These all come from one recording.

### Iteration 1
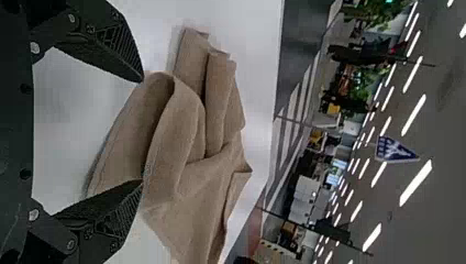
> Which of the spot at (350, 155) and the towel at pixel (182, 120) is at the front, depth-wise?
The towel at pixel (182, 120)

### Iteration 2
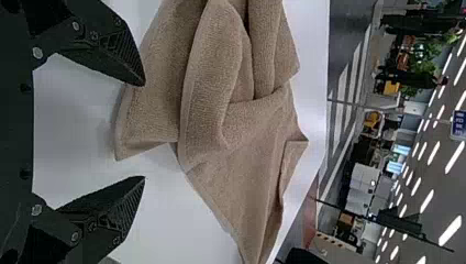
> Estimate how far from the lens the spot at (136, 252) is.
0.24 meters

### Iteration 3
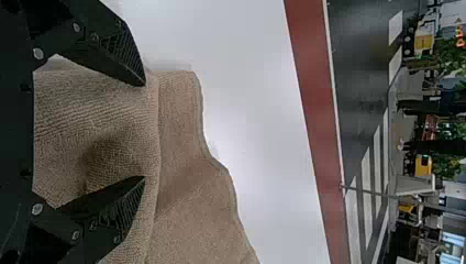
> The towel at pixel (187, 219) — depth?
0.27 meters
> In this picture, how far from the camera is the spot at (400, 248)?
6.89 meters
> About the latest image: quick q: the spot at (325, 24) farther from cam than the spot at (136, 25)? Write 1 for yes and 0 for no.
1
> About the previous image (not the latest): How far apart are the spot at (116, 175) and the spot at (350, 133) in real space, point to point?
7.84 meters

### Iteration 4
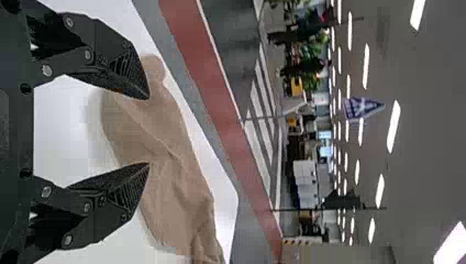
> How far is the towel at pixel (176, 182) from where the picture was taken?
0.52 meters
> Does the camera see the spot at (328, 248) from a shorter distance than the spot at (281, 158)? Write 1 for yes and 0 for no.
1
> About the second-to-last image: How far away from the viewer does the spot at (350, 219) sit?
3.81 meters
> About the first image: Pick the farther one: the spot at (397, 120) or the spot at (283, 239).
The spot at (283, 239)
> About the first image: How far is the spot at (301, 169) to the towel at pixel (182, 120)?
8.99 meters
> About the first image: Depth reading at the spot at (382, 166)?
6.66 meters
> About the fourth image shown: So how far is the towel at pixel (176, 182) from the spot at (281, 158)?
7.43 meters
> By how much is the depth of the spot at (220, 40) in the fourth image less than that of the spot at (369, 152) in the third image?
1.24 meters
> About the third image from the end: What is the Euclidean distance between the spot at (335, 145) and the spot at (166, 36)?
5.89 meters
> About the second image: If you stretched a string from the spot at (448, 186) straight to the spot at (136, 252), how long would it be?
7.71 meters
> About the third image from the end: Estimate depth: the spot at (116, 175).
0.20 meters
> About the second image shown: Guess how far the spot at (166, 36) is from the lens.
0.20 meters
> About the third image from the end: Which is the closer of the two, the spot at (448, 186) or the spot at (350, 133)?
The spot at (448, 186)
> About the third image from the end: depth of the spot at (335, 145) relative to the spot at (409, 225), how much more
1.14 meters
